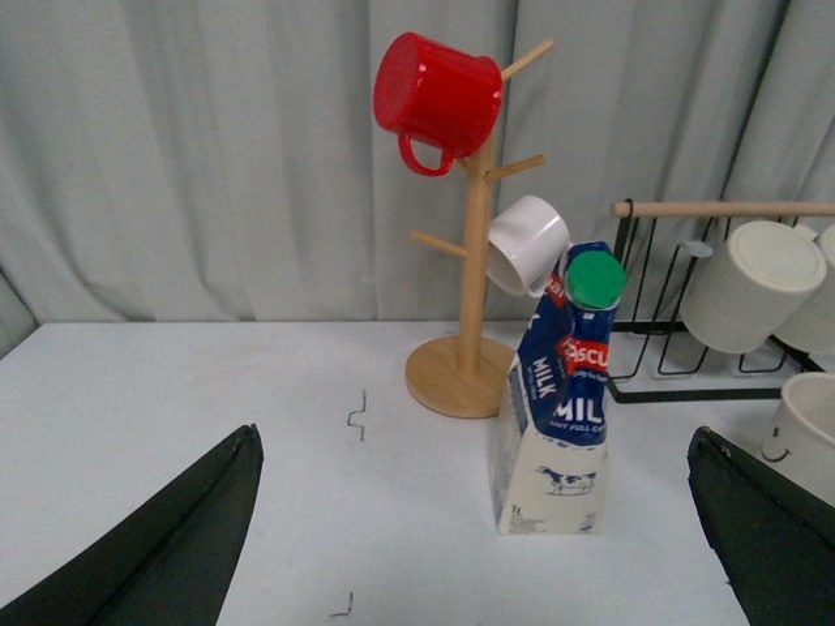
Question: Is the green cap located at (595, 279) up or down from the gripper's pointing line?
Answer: Down.

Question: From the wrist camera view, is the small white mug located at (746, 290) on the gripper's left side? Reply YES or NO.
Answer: NO.

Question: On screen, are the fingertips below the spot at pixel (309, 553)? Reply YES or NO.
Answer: NO.

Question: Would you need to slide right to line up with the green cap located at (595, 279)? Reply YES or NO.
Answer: YES.

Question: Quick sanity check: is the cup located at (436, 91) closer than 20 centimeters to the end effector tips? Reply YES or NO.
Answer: NO.

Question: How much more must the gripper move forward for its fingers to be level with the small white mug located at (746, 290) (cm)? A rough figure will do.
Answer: Around 29 centimeters.

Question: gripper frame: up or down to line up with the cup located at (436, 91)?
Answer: Up.

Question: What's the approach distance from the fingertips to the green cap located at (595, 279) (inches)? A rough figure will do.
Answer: Around 7 inches.

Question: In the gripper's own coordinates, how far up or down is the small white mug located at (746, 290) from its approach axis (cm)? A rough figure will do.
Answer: Down 12 centimeters.

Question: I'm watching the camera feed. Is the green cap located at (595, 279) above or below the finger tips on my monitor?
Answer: Above.

